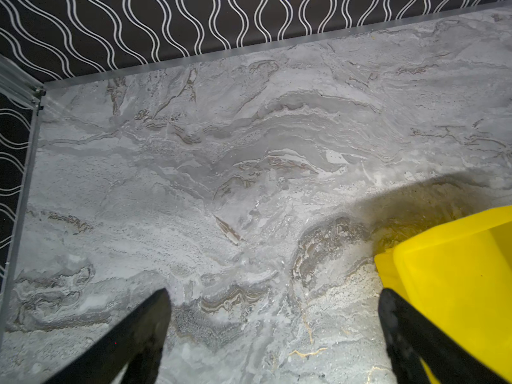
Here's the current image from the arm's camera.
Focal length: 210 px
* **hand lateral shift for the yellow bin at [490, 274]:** Right 10.8 inches.
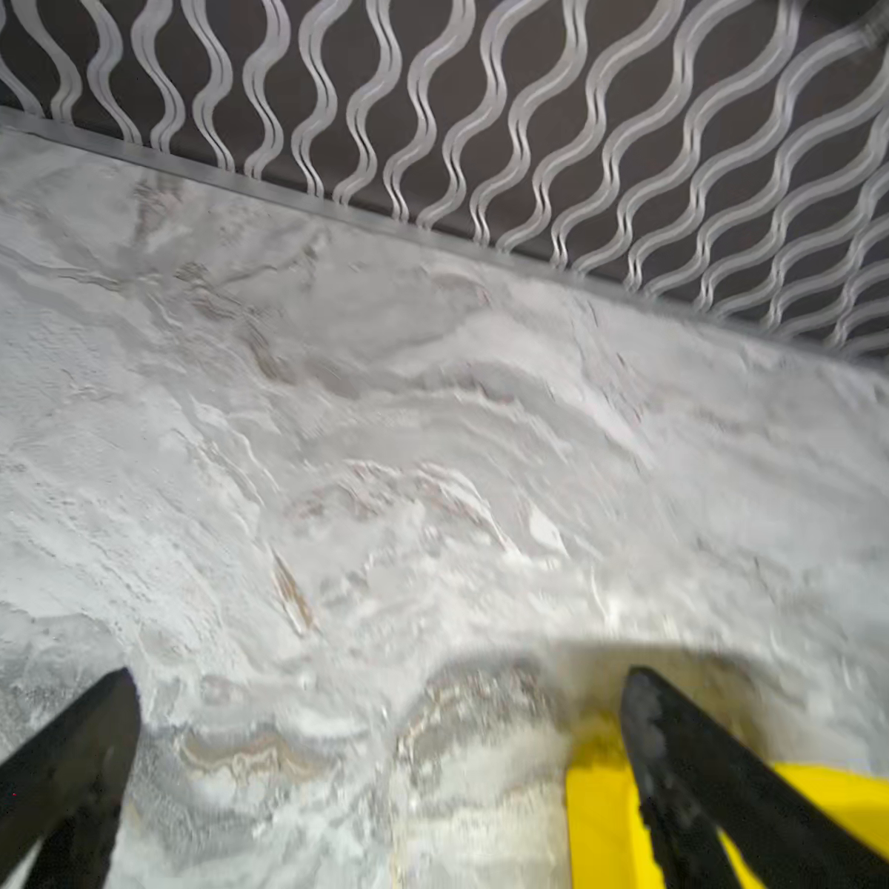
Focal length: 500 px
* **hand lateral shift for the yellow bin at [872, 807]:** Right 10.9 inches.
